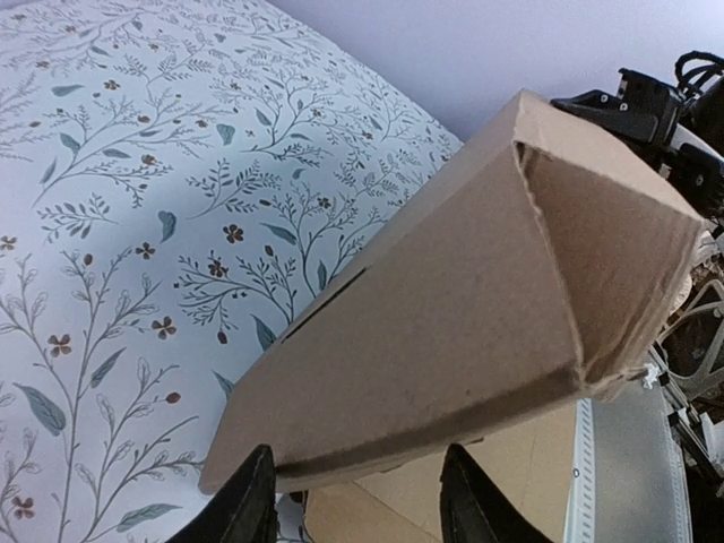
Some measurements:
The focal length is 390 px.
The range from the camera to the spot at <457, 49> is 64.6 cm.
The estimated distance from the spot at <394, 25> to the spot at <457, 49> is 13.3 cm.
The camera is separated from the spot at <82, 65> by 27.4 cm.
The z-distance from the camera to the spot at <394, 25> is 65.8 cm.
Weighing the spot at <58, 298> against the spot at <571, 523> for camera distance, the nearer is the spot at <58, 298>.
The straight-line distance between the spot at <82, 65> and the spot at <631, 456> is 81.8 cm.
